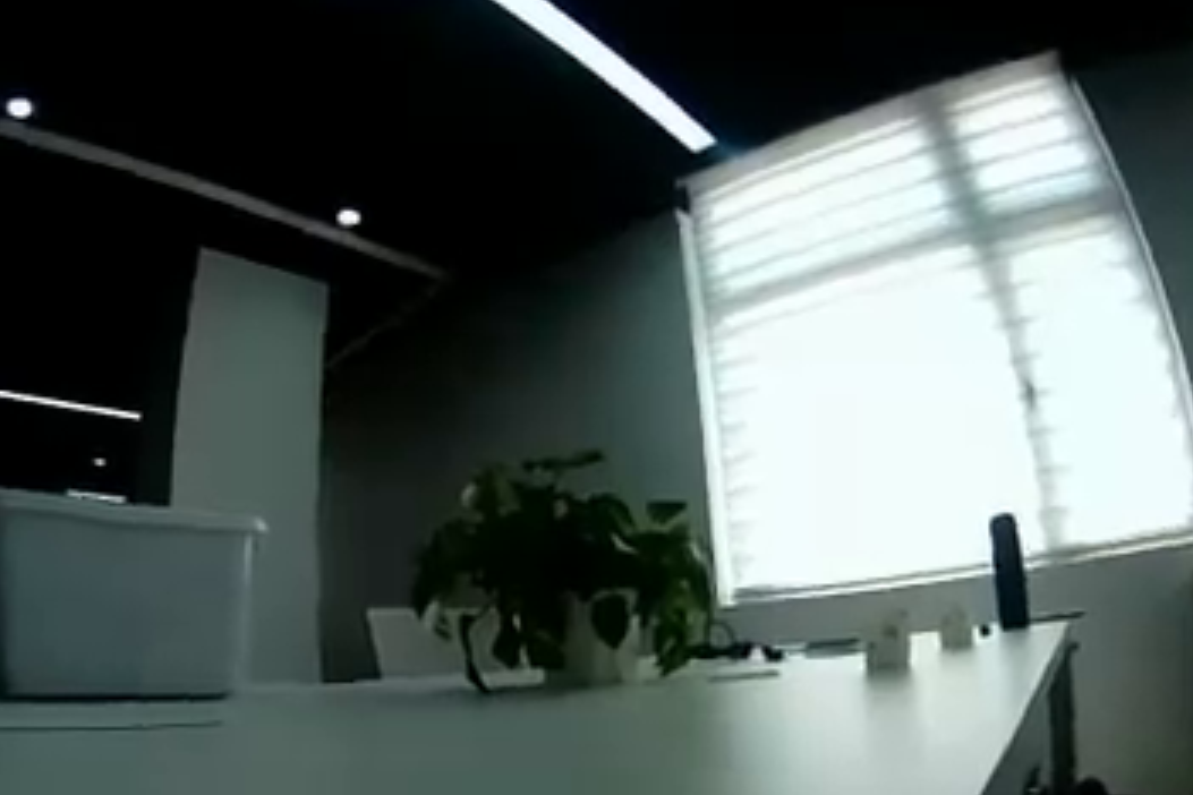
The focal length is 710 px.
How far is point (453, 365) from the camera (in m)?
3.397
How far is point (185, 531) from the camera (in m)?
0.799
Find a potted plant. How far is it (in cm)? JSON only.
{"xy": [565, 575], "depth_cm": 90.9}
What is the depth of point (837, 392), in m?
2.267
